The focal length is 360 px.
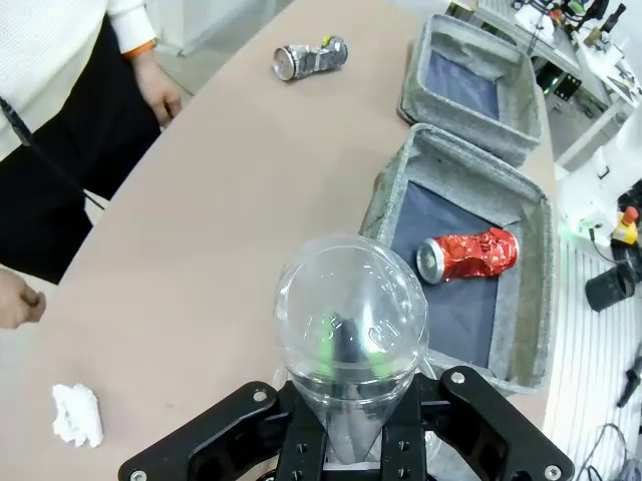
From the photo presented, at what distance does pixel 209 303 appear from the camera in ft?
1.139

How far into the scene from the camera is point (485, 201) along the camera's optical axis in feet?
1.500

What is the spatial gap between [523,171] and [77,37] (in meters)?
0.643

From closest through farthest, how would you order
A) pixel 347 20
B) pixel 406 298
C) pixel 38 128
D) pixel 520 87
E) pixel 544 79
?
pixel 406 298, pixel 38 128, pixel 520 87, pixel 347 20, pixel 544 79

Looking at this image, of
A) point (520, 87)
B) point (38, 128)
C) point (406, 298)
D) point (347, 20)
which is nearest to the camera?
point (406, 298)

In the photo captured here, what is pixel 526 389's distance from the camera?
0.315 m

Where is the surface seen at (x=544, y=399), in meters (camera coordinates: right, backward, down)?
(0.257, -0.343, 0.179)

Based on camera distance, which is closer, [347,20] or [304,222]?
[304,222]

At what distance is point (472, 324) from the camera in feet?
1.211

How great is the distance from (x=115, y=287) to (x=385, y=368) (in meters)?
0.339

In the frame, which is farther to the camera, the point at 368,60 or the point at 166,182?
the point at 368,60

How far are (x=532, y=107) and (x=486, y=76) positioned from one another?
0.198 metres

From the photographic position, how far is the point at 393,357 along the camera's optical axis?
0.095 m

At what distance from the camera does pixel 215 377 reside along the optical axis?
31.3cm

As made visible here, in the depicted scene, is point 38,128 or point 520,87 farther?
point 520,87

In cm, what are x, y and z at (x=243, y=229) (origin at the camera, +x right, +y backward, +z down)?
(-8.9, -39.3, -1.8)

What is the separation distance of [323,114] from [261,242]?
22.9 cm

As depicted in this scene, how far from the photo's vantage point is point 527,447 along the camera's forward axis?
0.075 metres

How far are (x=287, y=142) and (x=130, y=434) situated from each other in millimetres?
390

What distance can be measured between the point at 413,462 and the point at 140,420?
0.300 meters

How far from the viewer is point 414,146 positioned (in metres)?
0.433

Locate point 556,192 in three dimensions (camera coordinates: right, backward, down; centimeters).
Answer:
(38.2, -51.0, -8.8)

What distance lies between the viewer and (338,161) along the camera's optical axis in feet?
1.516
